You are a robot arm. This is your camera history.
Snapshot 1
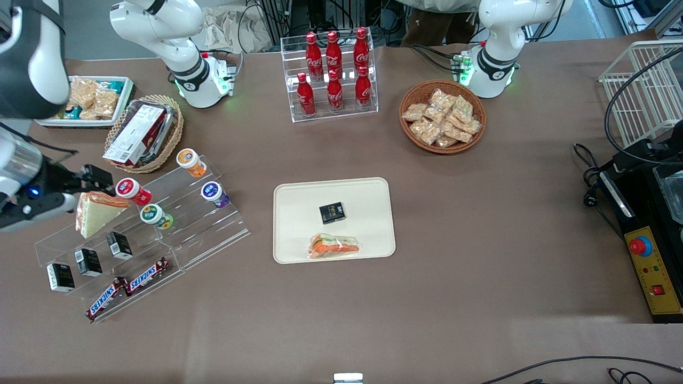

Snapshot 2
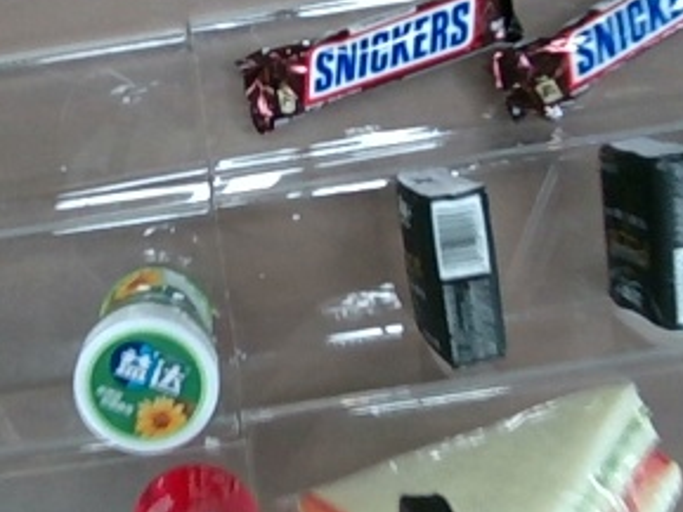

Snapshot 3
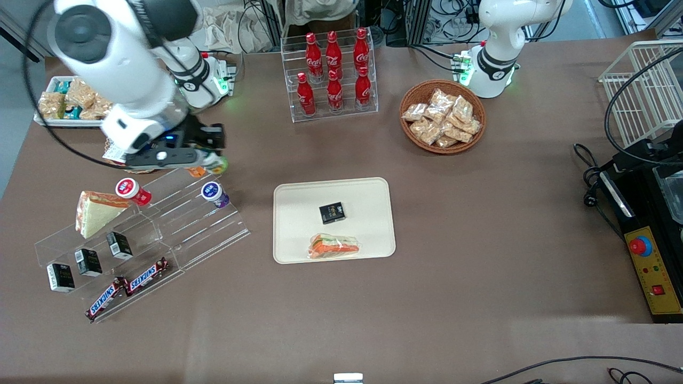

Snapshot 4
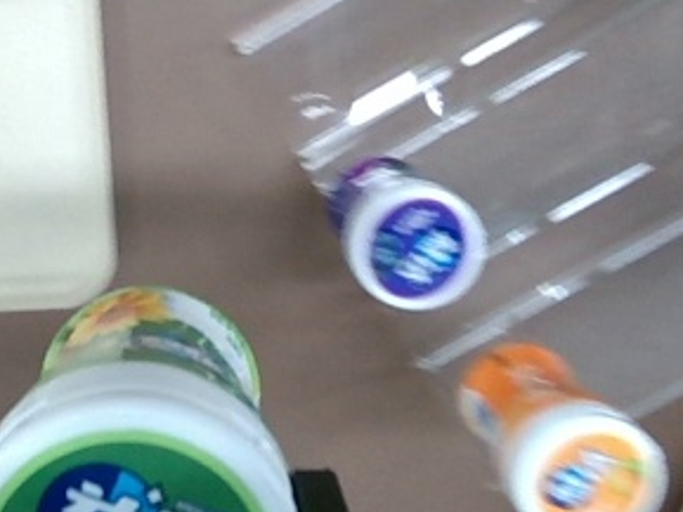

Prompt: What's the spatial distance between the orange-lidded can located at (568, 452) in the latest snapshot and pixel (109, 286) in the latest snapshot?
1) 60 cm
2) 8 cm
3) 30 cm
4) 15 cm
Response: 3

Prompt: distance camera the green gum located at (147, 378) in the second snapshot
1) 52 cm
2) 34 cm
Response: 2

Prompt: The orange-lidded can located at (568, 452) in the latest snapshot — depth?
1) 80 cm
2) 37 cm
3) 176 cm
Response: 2

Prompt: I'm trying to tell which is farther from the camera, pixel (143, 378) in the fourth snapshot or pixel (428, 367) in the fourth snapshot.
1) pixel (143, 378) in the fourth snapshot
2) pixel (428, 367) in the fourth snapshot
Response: 2

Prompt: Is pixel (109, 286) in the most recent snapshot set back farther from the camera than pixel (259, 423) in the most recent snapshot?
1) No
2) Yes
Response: 2

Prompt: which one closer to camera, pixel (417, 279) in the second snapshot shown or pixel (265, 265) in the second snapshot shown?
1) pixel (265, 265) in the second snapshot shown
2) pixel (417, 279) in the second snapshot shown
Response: 2

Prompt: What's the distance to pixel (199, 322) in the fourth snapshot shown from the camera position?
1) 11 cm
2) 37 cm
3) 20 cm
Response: 3

